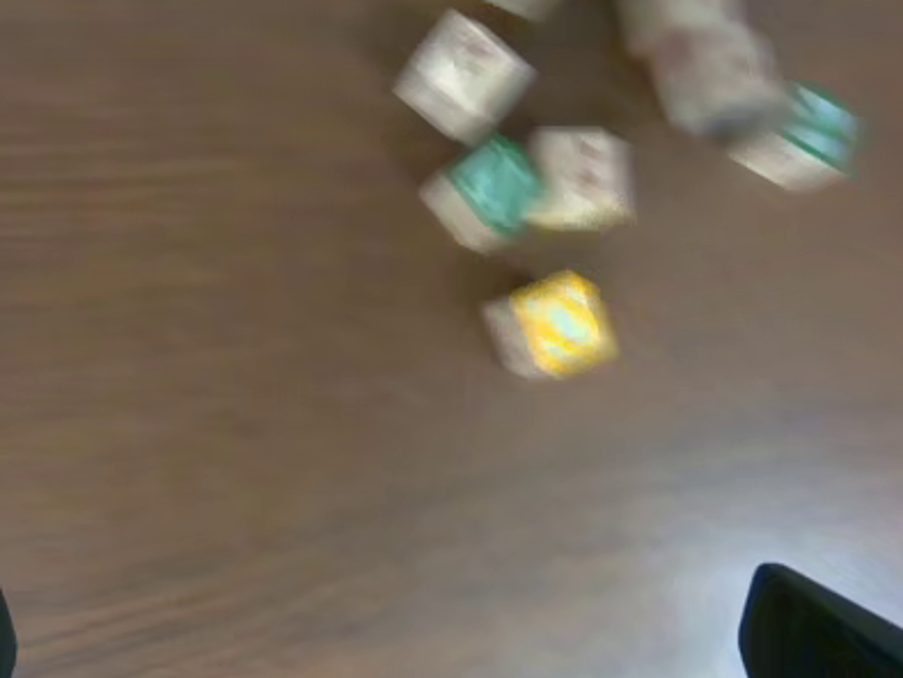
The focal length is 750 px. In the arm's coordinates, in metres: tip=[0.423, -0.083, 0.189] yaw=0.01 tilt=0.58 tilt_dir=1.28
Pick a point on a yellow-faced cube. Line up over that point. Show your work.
Yellow-faced cube: at (551, 326)
Going straight down, the gripper lands at: (281, 482)
Gap right in the picture ≈ 0.100 m
Gap up in the picture ≈ 0.060 m
Picture right, in the arm's axes = (cos(yaw), sin(yaw)) = (cos(0.01), sin(0.01)) = (1.000, 0.010)
Picture up, in the arm's axes = (-sin(yaw), cos(yaw)) = (-0.010, 1.000)
Move = gap right * picture right + gap up * picture up = 0.100 * (1.000, 0.010) + 0.060 * (-0.010, 1.000) = (0.099, 0.061) m
New position = tip + move = (0.423, -0.083) + (0.099, 0.061) = (0.522, -0.022) m
Distance to move = sqrt(0.099^2 + 0.061^2) = 0.116 m
Lined up before moving (within 0.02 m)? 0.116 >= 0.02, so no
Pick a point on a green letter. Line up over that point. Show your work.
Green letter: at (803, 138)
Going straight down, the gripper lands at: (281, 482)
Gap right in the picture ≈ 0.218 m
Gap up in the picture ≈ 0.146 m
Picture right, in the arm's axes = (cos(yaw), sin(yaw)) = (cos(0.01), sin(0.01)) = (1.000, 0.010)
Picture up, in the arm's axes = (-sin(yaw), cos(yaw)) = (-0.010, 1.000)
Move = gap right * picture right + gap up * picture up = 0.218 * (1.000, 0.010) + 0.146 * (-0.010, 1.000) = (0.217, 0.148) m
New position = tip + move = (0.423, -0.083) + (0.217, 0.148) = (0.640, 0.065) m
Distance to move = sqrt(0.217^2 + 0.148^2) = 0.263 m
Lined up before moving (within 0.02 m)? 0.263 >= 0.02, so no
